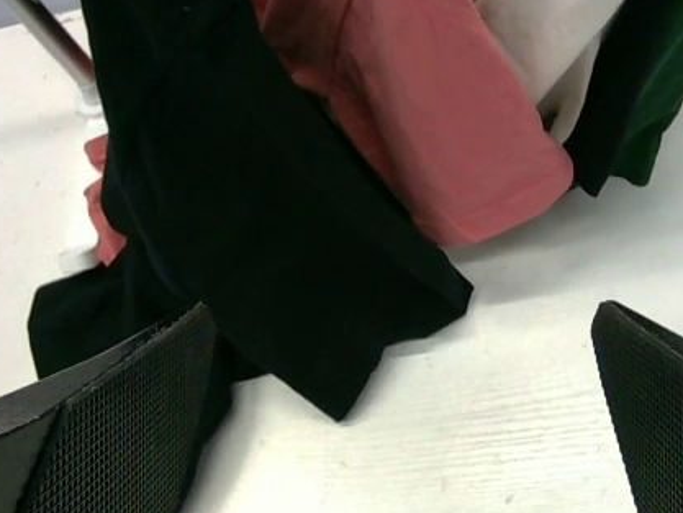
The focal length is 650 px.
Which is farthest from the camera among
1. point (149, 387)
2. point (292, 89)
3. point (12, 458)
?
point (292, 89)

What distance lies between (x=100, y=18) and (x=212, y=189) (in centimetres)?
9.4

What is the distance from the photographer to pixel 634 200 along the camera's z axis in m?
0.434

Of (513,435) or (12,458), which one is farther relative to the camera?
(513,435)

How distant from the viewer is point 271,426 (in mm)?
445

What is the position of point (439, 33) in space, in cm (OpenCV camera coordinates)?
(4.3, -9.8, 27.7)

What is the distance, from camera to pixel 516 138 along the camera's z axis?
12.17 inches

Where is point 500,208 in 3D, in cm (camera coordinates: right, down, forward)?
(8.8, -2.6, 35.0)

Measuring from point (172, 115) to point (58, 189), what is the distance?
35.7 cm

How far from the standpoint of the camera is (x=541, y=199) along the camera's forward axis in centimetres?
34.1

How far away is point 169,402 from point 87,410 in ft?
0.100

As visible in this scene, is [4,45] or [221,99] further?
[4,45]

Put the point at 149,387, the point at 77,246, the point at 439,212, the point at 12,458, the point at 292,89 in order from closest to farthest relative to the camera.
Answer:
the point at 12,458, the point at 149,387, the point at 292,89, the point at 439,212, the point at 77,246

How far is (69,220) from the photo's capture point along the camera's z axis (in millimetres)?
591

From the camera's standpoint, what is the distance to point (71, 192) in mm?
606

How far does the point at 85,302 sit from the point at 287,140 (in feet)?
0.925

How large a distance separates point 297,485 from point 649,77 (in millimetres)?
319

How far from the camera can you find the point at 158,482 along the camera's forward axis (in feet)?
0.402

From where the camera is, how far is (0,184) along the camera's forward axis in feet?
2.096

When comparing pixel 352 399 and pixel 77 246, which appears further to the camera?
pixel 77 246

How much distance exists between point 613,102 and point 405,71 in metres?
0.111

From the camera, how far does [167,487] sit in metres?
0.127

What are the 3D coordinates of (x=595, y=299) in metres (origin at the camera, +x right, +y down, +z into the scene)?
(0.168, 0.028, 0.413)
